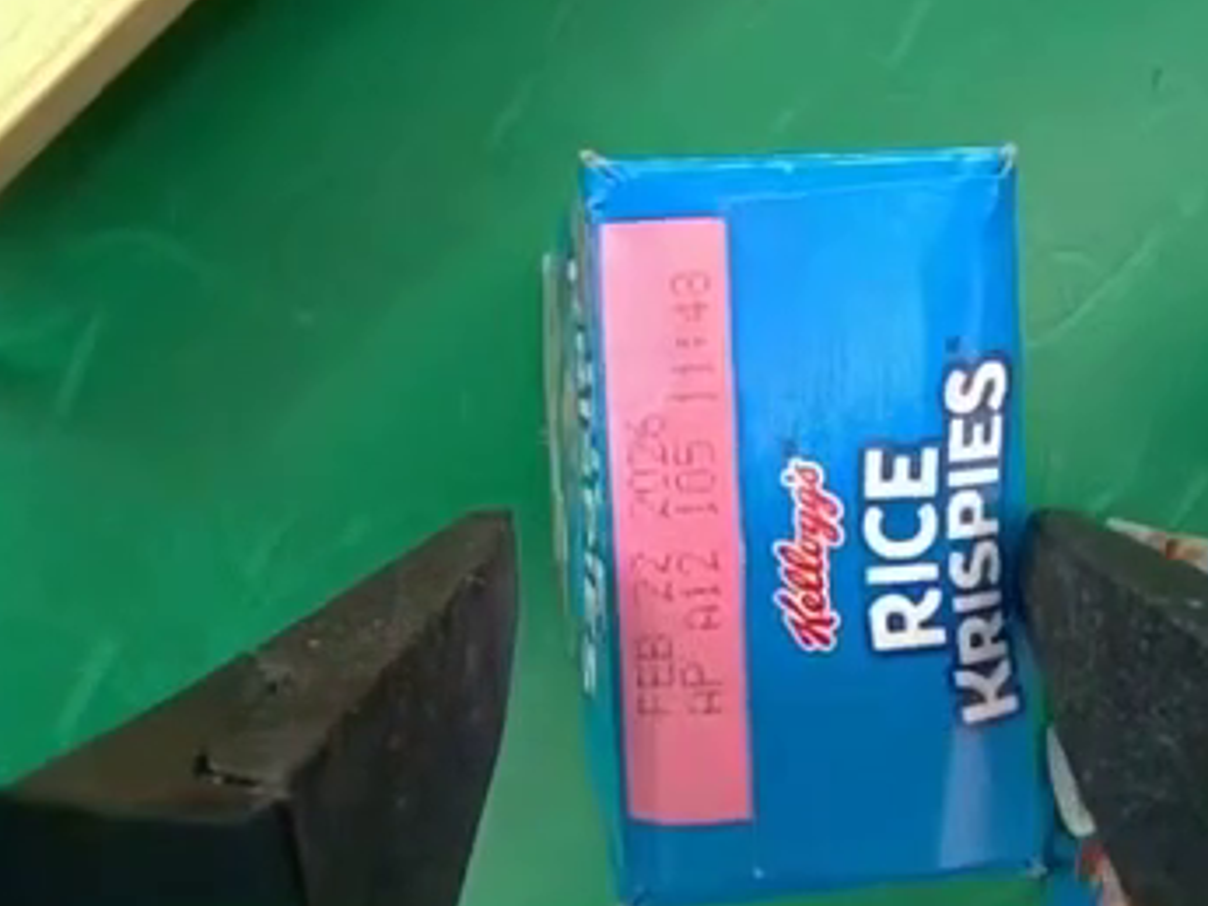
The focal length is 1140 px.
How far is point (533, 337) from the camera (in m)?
0.227
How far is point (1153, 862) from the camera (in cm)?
8.3
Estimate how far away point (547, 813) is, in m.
0.228
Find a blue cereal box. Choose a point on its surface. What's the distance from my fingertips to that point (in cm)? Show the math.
Where the fingertips would meet: at (776, 559), depth: about 11.0 cm
Blue cereal box: at (803, 526), depth: about 10.4 cm
Ahead = object depth - fingertip depth = 10.4 - 11.0 = -0.6 cm
Right of the fingertips: about 0.2 cm
Down from the fingertips: about -0.4 cm
Distance = sqrt(ahead^2 + right^2 + down^2) = sqrt((-0.6)^2 + 0.2^2 + (-0.4)^2) = 0.7 cm
